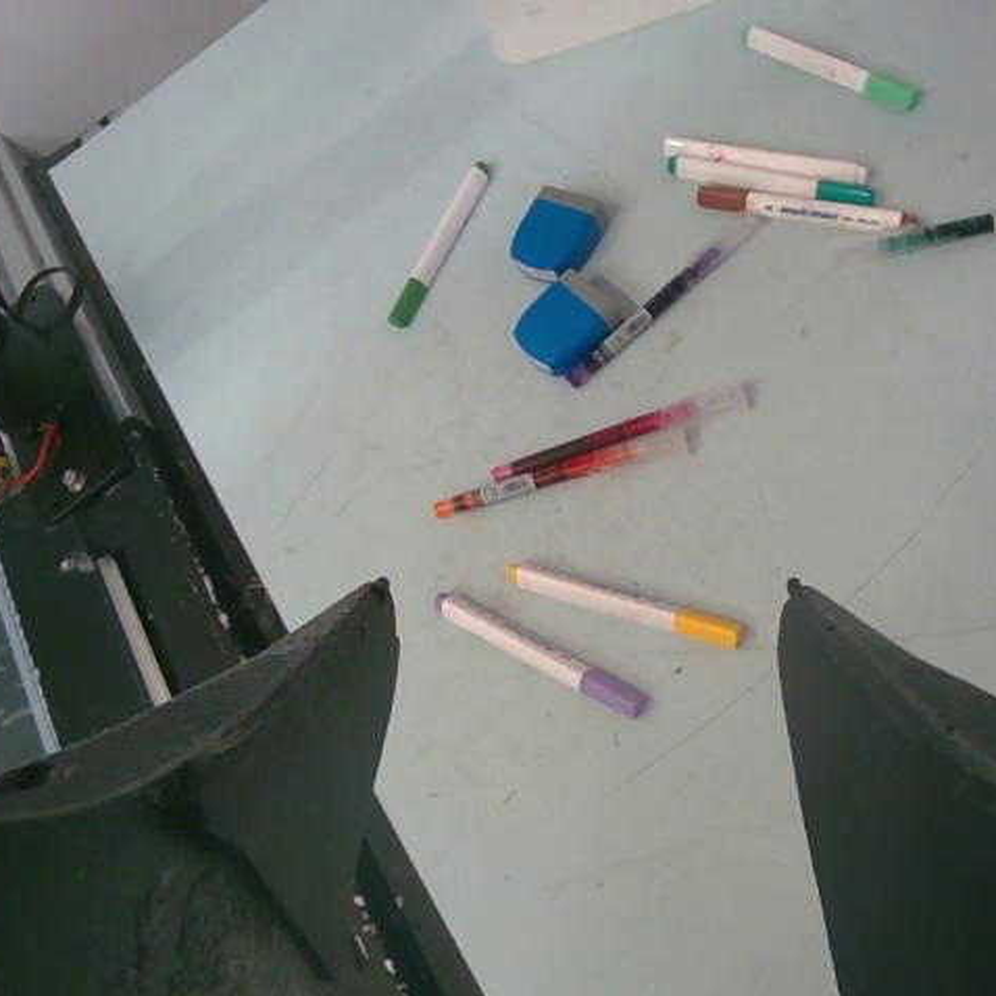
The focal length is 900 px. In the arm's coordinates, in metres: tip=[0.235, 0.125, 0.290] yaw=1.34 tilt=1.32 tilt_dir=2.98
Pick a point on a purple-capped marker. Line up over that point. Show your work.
Purple-capped marker: at (603, 686)
Spot straight below the gripper: (760, 787)
Gap right in the image ≈ -0.070 m
Gap up in the image ≈ 0.047 m
Image right, in the arm's axes = (cos(yaw), sin(yaw)) = (cos(1.34), sin(1.34)) = (0.229, 0.973)
Image up, in the arm's axes = (-sin(yaw), cos(yaw)) = (-0.973, 0.229)
Move = gap right × image right + gap up × image up = -0.070 × (0.229, 0.973) + 0.047 × (-0.973, 0.229) = (-0.062, -0.057) m
Target = tip + move = (0.235, 0.125) + (-0.062, -0.057) = (0.173, 0.068) m
Length of the move = √((-0.062)² + (-0.057)²) = 0.084 m
Lined up before moving (within 0.02 m)? 0.084 ≥ 0.02, so no
